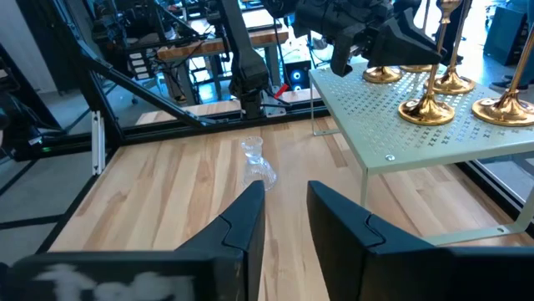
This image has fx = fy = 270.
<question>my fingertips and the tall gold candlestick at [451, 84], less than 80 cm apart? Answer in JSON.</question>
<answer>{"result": true}</answer>
